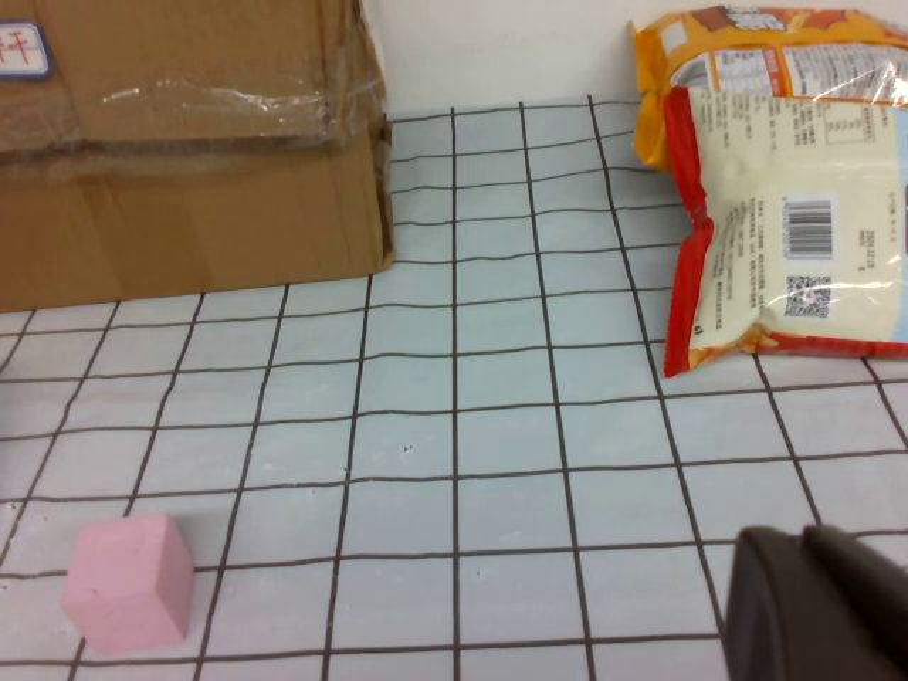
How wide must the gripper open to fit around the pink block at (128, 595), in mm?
I'd put it at 50mm.
